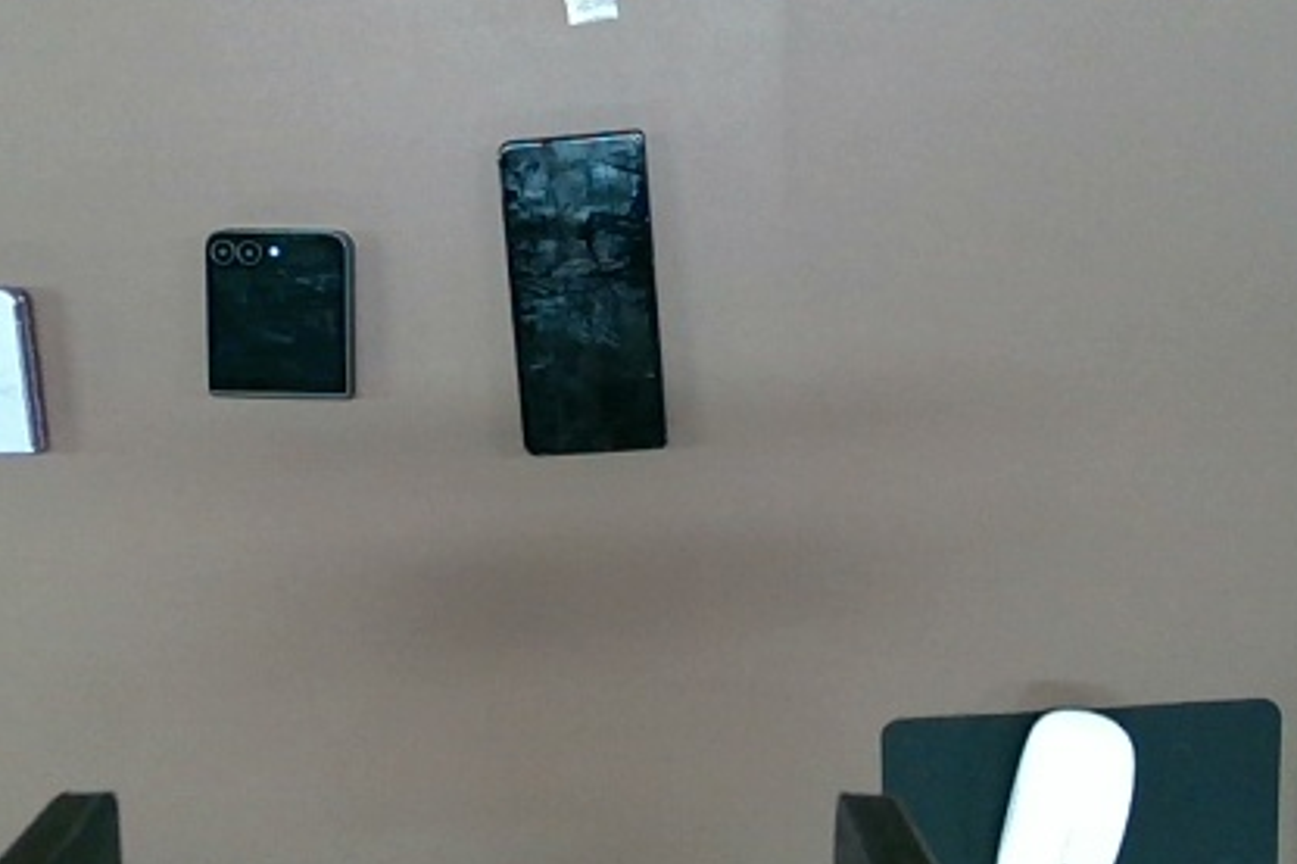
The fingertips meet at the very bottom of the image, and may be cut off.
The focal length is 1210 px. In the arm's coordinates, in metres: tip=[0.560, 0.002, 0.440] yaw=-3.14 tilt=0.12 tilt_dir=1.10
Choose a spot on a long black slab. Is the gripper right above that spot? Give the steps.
Long black slab: pixel (584, 294)
Going straight down, the gripper lands at: (585, 314)
Offset right in the image ≈ 0.000 m
Offset up in the image ≈ 0.009 m
Image right, in the arm's axes = (cos(yaw), sin(yaw)) = (cos(-3.14), sin(-3.14)) = (-1.000, -0.002)
Image up, in the arm's axes = (-sin(yaw), cos(yaw)) = (0.002, -1.000)
Move = offset right · image right + offset up · image up = 0.000 · (-1.000, -0.002) + 0.009 · (0.002, -1.000) = (0.000, -0.009) m
New position = tip + move = (0.560, 0.002) + (0.000, -0.009) = (0.560, -0.007) m
Length of the move = √(0.000² + (-0.009)²) = 0.009 m
Lined up (within 0.02 m)? 0.009 < 0.02, so yes
